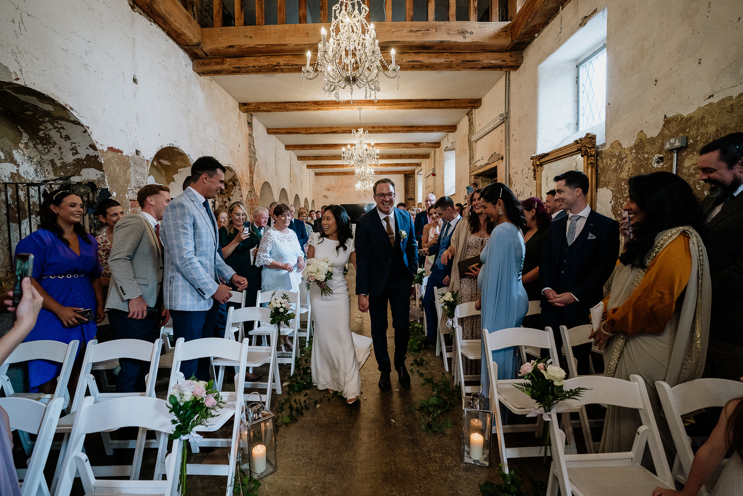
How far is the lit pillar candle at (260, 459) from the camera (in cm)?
222.3
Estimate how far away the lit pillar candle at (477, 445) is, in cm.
229.3
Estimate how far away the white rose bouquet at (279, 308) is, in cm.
336.5
